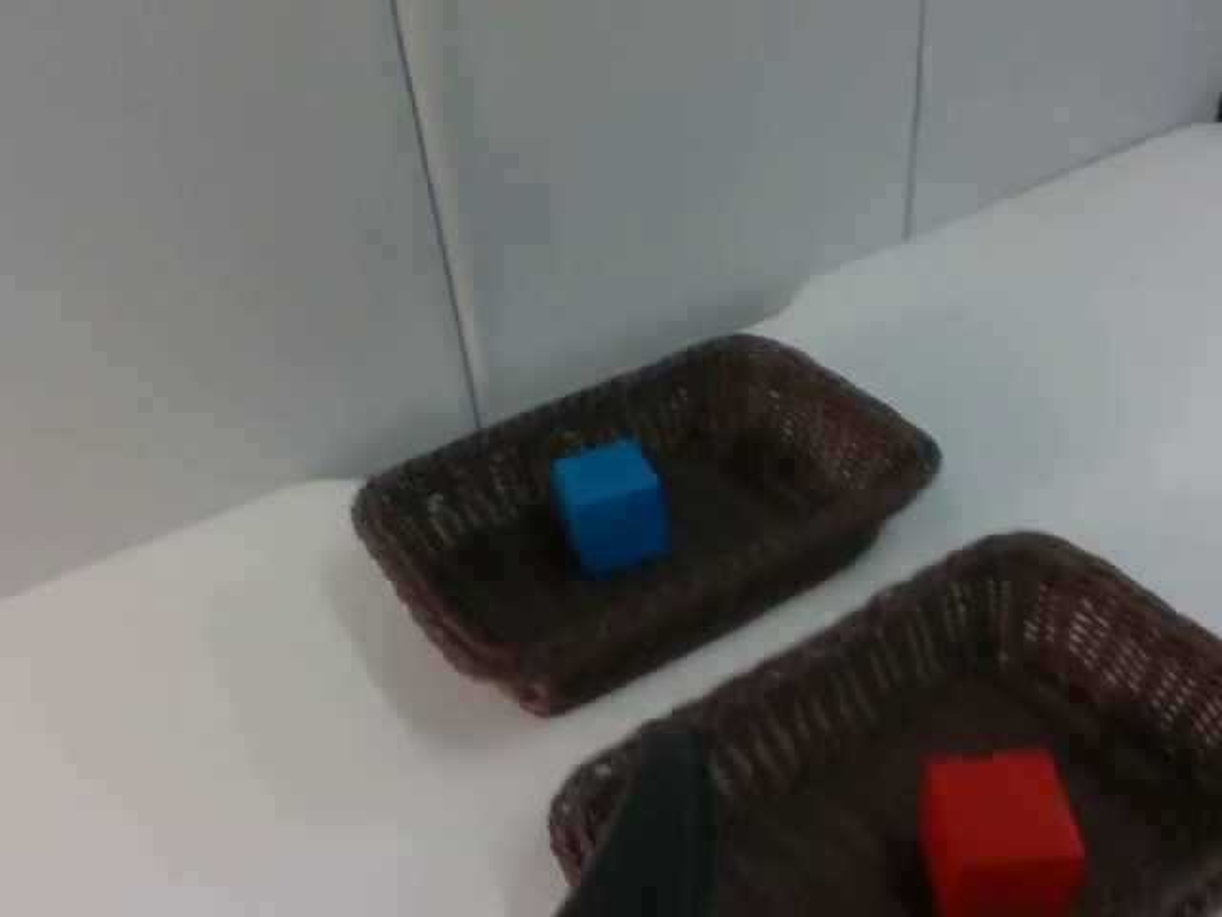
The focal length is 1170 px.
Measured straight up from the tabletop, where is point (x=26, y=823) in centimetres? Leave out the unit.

0.0

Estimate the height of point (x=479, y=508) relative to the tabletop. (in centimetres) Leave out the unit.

3.4

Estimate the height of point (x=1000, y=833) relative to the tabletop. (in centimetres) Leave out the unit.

6.2

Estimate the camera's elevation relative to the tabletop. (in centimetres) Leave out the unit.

45.8

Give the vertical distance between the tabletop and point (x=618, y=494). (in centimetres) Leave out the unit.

7.1

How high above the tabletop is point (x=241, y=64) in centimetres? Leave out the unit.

26.6

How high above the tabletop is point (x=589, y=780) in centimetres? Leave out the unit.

6.1

